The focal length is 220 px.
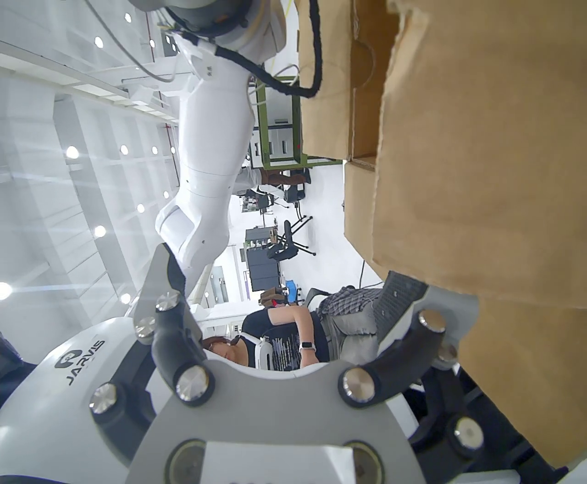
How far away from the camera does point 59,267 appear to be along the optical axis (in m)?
3.650

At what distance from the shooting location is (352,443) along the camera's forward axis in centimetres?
4.8

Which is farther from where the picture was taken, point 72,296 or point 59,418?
point 72,296

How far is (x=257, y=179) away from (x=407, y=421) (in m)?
2.642

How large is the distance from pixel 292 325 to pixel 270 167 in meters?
1.359

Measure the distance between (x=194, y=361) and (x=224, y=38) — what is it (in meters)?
0.193

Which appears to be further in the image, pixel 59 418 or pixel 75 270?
pixel 75 270

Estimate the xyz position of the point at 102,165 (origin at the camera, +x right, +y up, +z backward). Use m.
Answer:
(-3.666, 1.410, -4.276)

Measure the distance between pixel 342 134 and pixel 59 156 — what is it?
5.241 metres

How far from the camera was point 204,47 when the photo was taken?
0.489ft

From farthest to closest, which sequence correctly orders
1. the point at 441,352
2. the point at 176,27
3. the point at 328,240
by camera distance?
the point at 328,240 > the point at 176,27 > the point at 441,352

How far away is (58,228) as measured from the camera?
3538mm

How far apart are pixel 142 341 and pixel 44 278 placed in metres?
5.236

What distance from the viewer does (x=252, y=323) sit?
3.741 feet

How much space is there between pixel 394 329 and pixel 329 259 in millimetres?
2544

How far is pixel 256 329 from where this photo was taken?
1112mm

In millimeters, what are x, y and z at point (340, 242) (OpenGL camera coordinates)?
(555, -80, -2233)

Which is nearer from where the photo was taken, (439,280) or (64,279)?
(439,280)

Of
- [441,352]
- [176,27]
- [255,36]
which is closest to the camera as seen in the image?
[441,352]

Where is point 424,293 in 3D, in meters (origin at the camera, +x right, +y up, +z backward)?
(0.048, -0.020, -0.074)

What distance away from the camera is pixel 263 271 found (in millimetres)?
4844

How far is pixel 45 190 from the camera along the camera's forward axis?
332.4 cm

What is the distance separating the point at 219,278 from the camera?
18.491 feet
